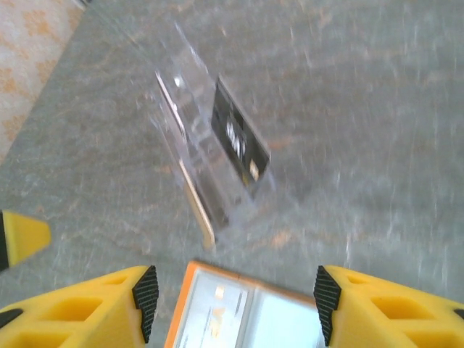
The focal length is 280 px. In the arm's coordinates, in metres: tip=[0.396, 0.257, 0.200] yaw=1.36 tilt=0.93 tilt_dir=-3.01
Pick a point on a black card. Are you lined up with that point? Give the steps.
Black card: at (239, 141)
Spot straight below the gripper: (320, 285)
Gap right in the picture ≈ -0.034 m
Gap up in the picture ≈ 0.100 m
Picture right, in the arm's axes = (cos(yaw), sin(yaw)) = (cos(1.36), sin(1.36)) = (0.209, 0.978)
Picture up, in the arm's axes = (-sin(yaw), cos(yaw)) = (-0.978, 0.209)
Move = gap right × picture right + gap up × picture up = -0.034 × (0.209, 0.978) + 0.100 × (-0.978, 0.209) = (-0.105, -0.012) m
Target = tip + move = (0.396, 0.257) + (-0.105, -0.012) = (0.291, 0.245) m
Length of the move = √((-0.105)² + (-0.012)²) = 0.106 m
Lined up (within 0.02 m)? 0.106 ≥ 0.02, so no
